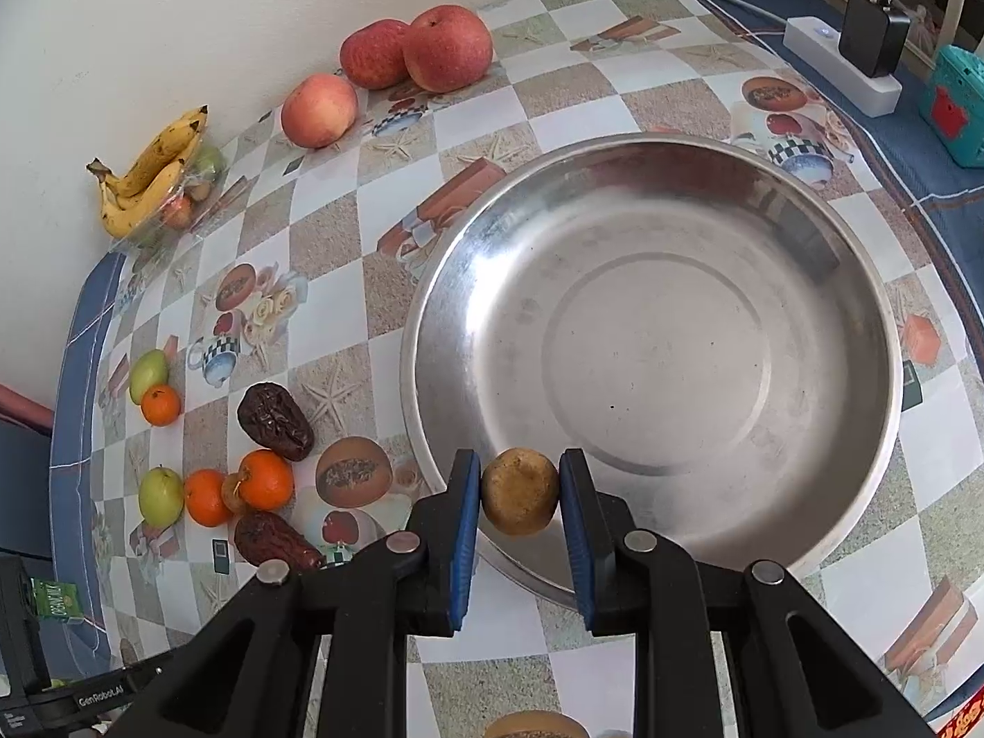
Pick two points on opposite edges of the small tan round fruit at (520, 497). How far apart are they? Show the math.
Real size ≈ 2.3 cm
Edges: (520, 447), (520, 535)
Size in pixels = 535 − 447 = 88 px
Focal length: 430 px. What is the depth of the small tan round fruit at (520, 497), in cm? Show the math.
Depth = focal length × real size / size in pixels = 430 × 2.3 / 88 = 11.2 cm
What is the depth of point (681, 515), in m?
0.165
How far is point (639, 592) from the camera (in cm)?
6.5
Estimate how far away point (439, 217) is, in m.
0.251
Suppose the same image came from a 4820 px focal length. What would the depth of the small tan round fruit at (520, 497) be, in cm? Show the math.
Depth = focal length × real size / size in pixels = 4820 × 2.3 / 88 = 126.0 cm
